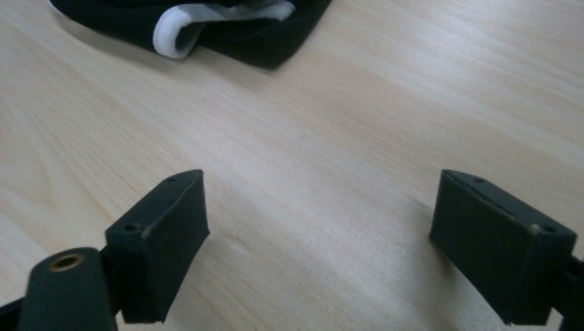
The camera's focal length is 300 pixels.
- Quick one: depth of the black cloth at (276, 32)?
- Roughly 142 mm.
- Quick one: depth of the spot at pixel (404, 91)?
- Roughly 136 mm.
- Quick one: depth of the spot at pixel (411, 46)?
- Roughly 150 mm.
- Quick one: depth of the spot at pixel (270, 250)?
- Roughly 106 mm.
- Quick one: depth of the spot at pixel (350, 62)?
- Roughly 146 mm.
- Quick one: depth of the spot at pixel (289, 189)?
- Roughly 116 mm.
